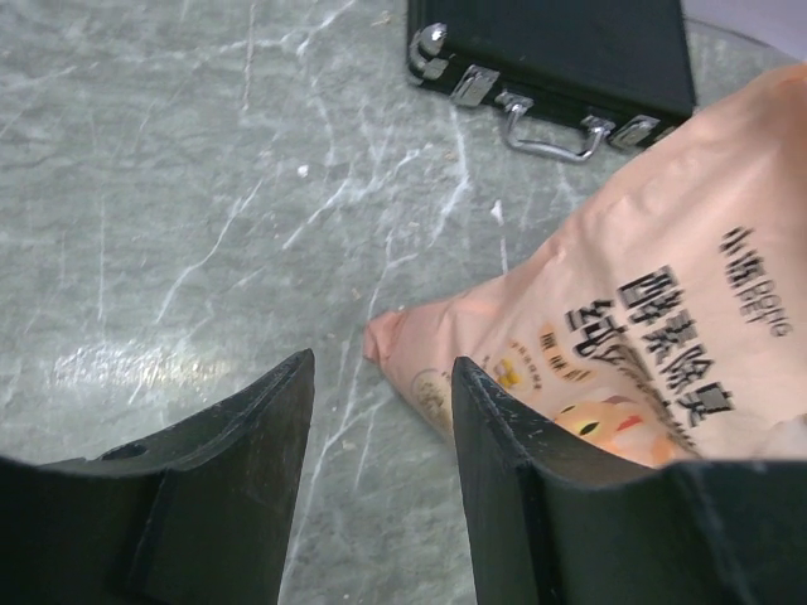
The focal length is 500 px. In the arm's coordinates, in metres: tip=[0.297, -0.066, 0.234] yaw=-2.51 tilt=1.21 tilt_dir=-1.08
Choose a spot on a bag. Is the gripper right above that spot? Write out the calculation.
Bag: at (651, 328)
Spot straight below the gripper: (284, 417)
Gap right in the picture ≈ 0.128 m
Gap up in the picture ≈ 0.029 m
Picture right, in the arm's axes = (cos(yaw), sin(yaw)) = (cos(-2.51), sin(-2.51)) = (-0.807, -0.590)
Picture up, in the arm's axes = (-sin(yaw), cos(yaw)) = (0.590, -0.807)
Move = gap right × picture right + gap up × picture up = 0.128 × (-0.807, -0.590) + 0.029 × (0.590, -0.807) = (-0.086, -0.099) m
Target = tip + move = (0.297, -0.066) + (-0.086, -0.099) = (0.211, -0.165) m
Length of the move = √((-0.086)² + (-0.099)²) = 0.131 m
Lined up (within 0.02 m)? 0.131 ≥ 0.02, so no
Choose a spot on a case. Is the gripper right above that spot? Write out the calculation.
Case: at (600, 68)
Spot straight below the gripper: (284, 417)
Gap right in the picture ≈ 0.248 m
Gap up in the picture ≈ 0.319 m
Picture right, in the arm's axes = (cos(yaw), sin(yaw)) = (cos(-2.51), sin(-2.51)) = (-0.807, -0.590)
Picture up, in the arm's axes = (-sin(yaw), cos(yaw)) = (0.590, -0.807)
Move = gap right × picture right + gap up × picture up = 0.248 × (-0.807, -0.590) + 0.319 × (0.590, -0.807) = (-0.012, -0.404) m
Target = tip + move = (0.297, -0.066) + (-0.012, -0.404) = (0.285, -0.470) m
Length of the move = √((-0.012)² + (-0.404)²) = 0.404 m
Lined up (within 0.02 m)? 0.404 ≥ 0.02, so no
